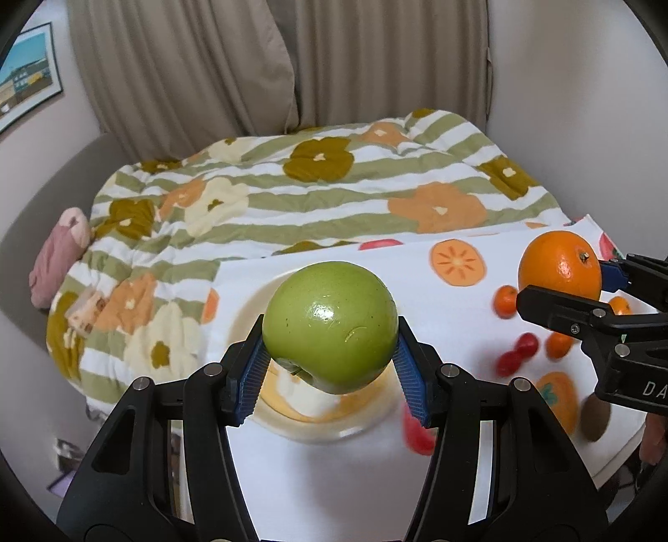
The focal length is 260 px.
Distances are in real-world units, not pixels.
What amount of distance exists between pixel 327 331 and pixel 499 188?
0.862 m

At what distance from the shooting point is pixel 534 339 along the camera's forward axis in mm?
209

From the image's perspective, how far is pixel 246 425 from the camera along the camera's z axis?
214 millimetres

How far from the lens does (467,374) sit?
0.069 metres

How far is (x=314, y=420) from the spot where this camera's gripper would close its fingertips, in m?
0.150

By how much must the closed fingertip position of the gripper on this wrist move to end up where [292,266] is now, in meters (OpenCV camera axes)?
(-0.057, -0.019, 0.235)

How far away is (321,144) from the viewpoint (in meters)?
0.893

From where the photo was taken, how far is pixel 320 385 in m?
0.085

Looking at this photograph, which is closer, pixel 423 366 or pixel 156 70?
pixel 423 366

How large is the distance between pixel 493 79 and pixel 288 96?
1054 mm

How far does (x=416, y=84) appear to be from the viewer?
103.1 cm

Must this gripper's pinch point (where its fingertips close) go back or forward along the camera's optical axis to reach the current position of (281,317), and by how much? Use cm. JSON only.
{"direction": "back", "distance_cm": 4.5}

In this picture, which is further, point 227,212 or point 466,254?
point 227,212

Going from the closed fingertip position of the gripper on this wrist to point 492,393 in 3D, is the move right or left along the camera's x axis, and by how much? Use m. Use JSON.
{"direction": "right", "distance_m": 0.052}

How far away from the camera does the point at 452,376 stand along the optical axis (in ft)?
0.226

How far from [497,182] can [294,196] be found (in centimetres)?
67.6

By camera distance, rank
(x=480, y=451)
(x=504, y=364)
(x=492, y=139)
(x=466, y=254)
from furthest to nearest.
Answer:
(x=492, y=139)
(x=466, y=254)
(x=504, y=364)
(x=480, y=451)

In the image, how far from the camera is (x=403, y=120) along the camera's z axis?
109.7 cm

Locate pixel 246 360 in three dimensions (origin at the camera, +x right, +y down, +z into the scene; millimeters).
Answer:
(-30, 36, 81)

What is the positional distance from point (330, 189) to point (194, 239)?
1.494ft

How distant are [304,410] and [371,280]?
19.4cm

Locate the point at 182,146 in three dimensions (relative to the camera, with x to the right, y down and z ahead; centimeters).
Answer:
(-82.7, -60.1, 115.8)

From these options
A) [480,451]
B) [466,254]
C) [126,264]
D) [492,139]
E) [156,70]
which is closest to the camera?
[480,451]

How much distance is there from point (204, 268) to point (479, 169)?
966mm

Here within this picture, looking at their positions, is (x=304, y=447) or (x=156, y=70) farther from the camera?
(x=156, y=70)

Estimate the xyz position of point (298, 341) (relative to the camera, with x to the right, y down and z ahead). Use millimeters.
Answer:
(-11, 28, 81)

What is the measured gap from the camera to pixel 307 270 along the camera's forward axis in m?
0.098
